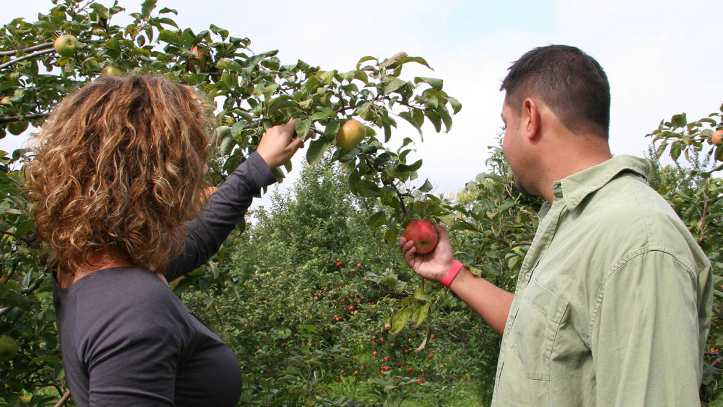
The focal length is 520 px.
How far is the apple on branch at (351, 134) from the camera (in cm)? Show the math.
Edge pixels: (338, 146), (361, 122)
True span ≈ 9.6 cm
Span in pixels = √((361 − 338)² + (146 − 122)²) = 33 px
Distance = focal length × true span / span in pixels = 520 × 9.6 / 33 = 151.3 cm
